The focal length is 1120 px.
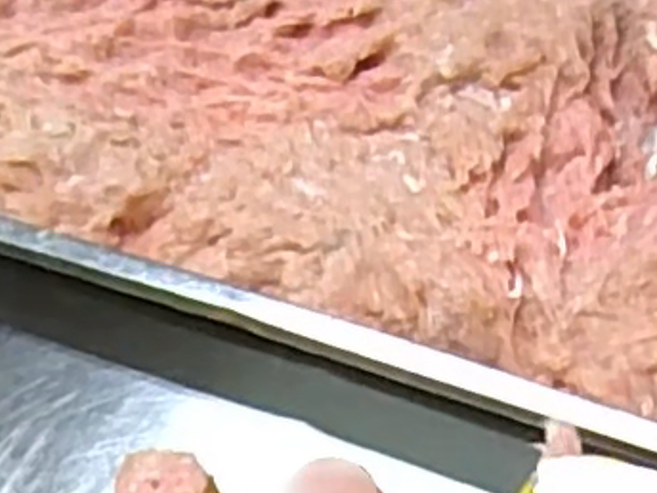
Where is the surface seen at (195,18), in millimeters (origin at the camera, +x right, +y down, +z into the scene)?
(-70, -122, 606)

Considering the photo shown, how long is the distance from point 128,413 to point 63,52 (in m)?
0.19

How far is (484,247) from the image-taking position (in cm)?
46.2

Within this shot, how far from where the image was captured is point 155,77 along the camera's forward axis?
0.58 metres

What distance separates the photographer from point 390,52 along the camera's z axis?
1.832 ft

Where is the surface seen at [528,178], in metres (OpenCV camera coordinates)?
(0.091, -0.031, 0.502)

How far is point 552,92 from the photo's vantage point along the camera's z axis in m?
0.53

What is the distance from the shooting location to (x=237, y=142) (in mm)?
534

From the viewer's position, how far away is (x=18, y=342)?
0.54m

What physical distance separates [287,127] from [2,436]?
0.19 m

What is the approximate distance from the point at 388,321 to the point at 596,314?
84 mm

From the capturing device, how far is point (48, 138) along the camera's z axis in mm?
530

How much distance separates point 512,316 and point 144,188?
0.18 meters

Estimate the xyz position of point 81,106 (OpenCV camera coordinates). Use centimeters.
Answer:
(-11.7, -6.7, 54.6)

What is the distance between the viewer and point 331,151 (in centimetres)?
52.0

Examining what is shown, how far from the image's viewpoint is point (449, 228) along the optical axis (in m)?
0.48
